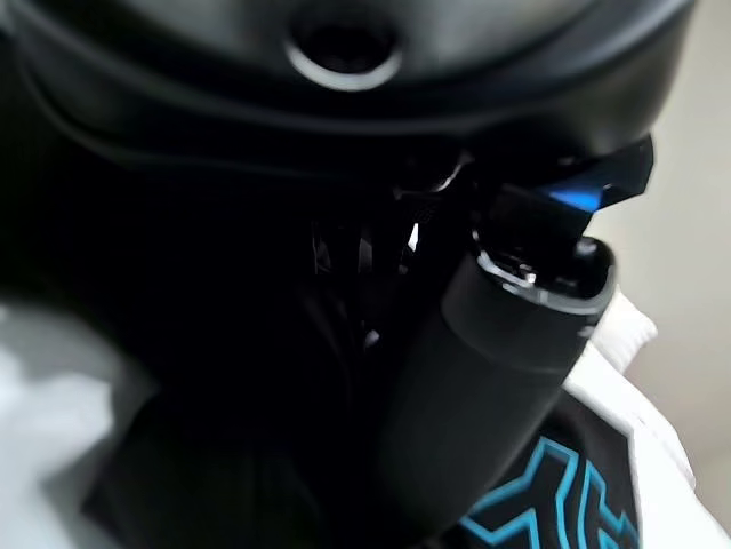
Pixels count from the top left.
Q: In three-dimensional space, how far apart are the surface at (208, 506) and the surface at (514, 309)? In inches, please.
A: Roughly 3.2 in.
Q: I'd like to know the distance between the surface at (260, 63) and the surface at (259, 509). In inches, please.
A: Roughly 3.5 in.
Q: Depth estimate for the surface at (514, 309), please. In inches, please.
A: Roughly 2.1 in.
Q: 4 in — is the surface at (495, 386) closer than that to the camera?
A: Yes.
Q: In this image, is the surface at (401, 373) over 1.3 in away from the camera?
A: Yes.
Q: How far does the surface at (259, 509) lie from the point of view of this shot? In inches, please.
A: Roughly 3.1 in.
